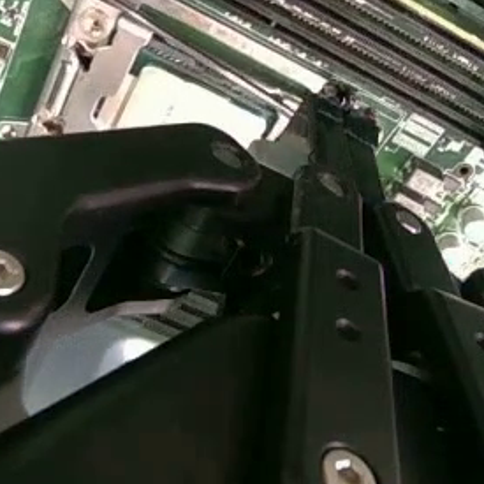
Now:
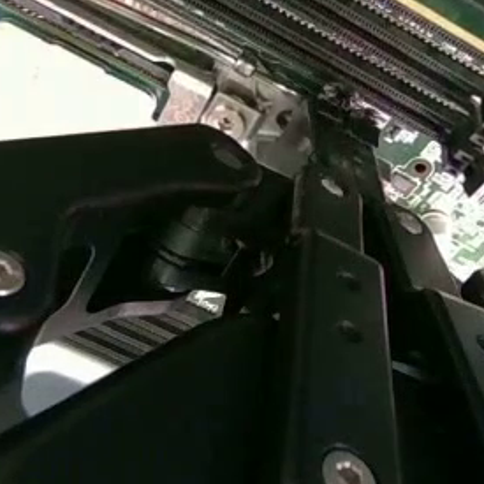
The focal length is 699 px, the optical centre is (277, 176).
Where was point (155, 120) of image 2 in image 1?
[263, 138]
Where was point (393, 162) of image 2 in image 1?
[443, 167]
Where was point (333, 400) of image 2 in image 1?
on the gripper
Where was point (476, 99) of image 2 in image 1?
out of view
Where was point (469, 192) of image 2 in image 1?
out of view
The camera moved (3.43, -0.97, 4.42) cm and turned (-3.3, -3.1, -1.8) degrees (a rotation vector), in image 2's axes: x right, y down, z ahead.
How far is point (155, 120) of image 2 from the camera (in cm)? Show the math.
In image 1: (263, 138)
Lens distortion: small
With the camera's turn undone = (263, 138) rotated by (3.3, 3.1, 1.8) degrees = (303, 98)
Parallax in x = 303 − 155 = 148 px
Pixels from centre = 303 − 277 = 26 px
Depth = (focal length × move right − pixels from centre × move ahead) ÷ parallax = (699 × 3.43 − 26 × 4.42) ÷ 148 = (2397.57 − 114.92) ÷ 148 = 2282.65 ÷ 148 = 15.4 cm
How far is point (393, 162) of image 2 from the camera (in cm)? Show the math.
In image 1: (443, 167)
Lens distortion: small
With the camera's turn undone = (443, 167) rotated by (3.3, 3.1, 1.8) degrees = (485, 132)
Parallax in x = 485 − 393 = 92 px
Pixels from centre = 485 − 277 = 208 px
Depth = (focal length × move right − pixels from centre × move ahead) ÷ parallax = (699 × 3.43 − 208 × 4.42) ÷ 92 = (2397.57 − 919.36) ÷ 92 = 1478.21 ÷ 92 = 16.1 cm
